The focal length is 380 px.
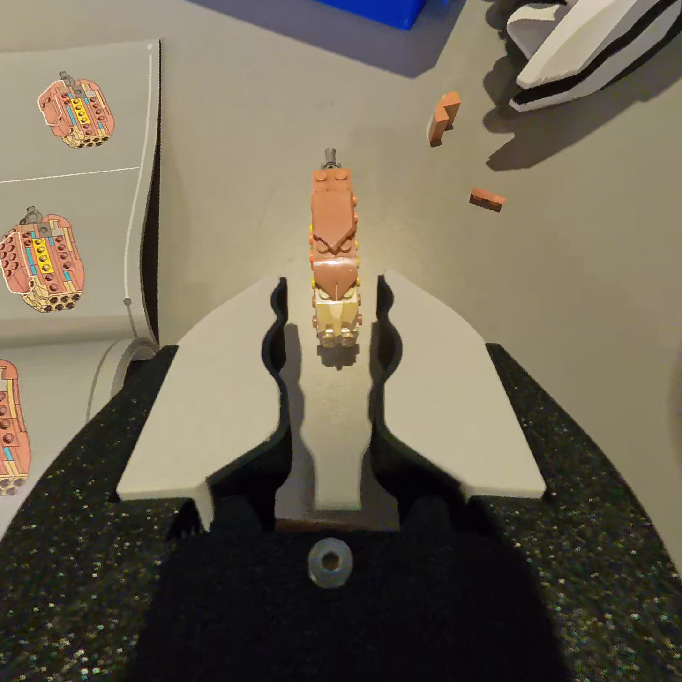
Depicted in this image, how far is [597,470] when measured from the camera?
0.224ft

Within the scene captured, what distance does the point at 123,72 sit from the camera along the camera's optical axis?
0.20 metres

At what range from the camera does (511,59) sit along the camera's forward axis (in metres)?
0.21

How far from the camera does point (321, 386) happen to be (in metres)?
0.17

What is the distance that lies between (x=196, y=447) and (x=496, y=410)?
58 mm

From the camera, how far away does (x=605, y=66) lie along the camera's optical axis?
0.538ft

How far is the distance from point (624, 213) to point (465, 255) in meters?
0.09

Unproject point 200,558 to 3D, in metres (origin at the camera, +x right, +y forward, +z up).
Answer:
(-0.019, 0.053, -0.028)

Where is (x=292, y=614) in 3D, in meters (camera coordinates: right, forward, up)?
(-0.006, 0.049, -0.032)

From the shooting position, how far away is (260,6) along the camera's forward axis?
0.21 m

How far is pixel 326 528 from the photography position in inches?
6.43

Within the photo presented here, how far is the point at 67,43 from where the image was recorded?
207mm

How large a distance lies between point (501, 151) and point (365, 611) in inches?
8.51

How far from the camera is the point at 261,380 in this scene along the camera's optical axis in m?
0.08

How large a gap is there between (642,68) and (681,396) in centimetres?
18.5

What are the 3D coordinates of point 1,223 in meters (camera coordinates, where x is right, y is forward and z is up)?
(-0.162, 0.172, 0.057)
